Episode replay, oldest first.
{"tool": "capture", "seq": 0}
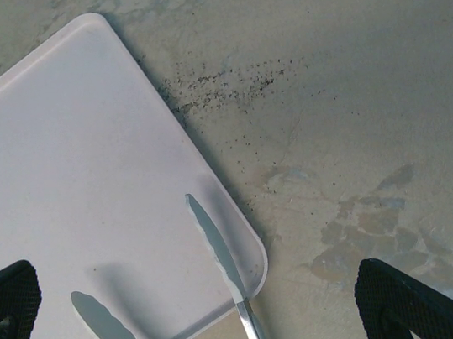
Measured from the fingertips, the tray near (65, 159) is 30.4 centimeters away.
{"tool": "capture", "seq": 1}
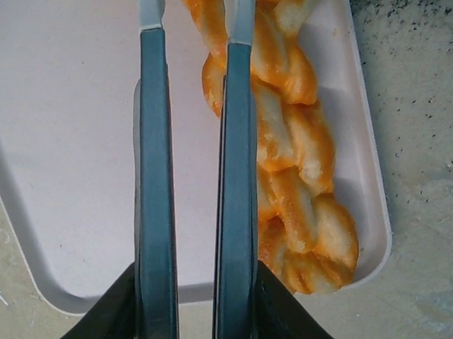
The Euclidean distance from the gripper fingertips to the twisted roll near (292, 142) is 11.3 centimeters.
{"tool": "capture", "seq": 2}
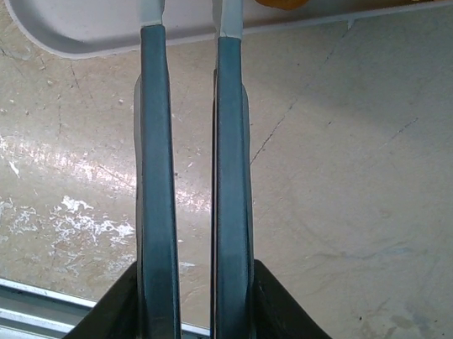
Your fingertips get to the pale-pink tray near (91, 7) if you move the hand 5.7 centimeters left, 6.7 centimeters up and 12.3 centimeters forward.
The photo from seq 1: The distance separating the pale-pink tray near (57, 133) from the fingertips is 19.0 centimeters.
